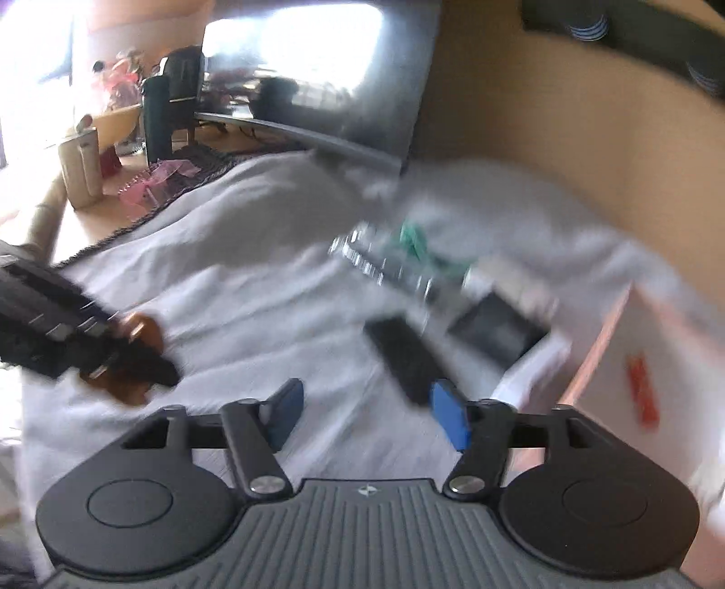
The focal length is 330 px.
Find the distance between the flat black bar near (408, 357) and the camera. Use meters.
0.246
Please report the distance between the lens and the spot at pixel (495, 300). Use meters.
0.266
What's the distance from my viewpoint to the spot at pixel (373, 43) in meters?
0.305
